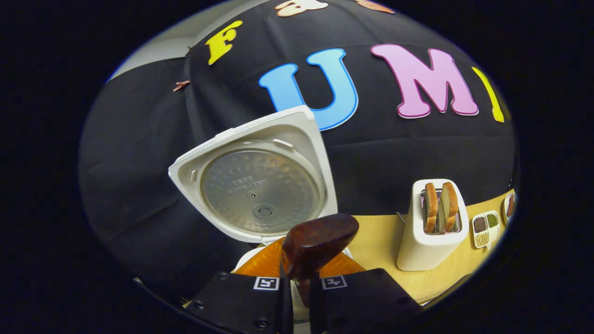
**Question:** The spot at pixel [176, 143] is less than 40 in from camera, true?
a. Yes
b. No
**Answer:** a

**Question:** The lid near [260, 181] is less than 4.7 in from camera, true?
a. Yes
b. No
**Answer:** b

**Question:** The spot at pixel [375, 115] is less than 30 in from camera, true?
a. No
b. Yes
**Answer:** b

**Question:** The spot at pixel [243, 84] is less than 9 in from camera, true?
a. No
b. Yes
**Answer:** a

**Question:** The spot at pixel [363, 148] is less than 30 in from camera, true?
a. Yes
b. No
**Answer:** a

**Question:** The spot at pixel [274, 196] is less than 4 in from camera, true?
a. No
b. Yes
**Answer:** a

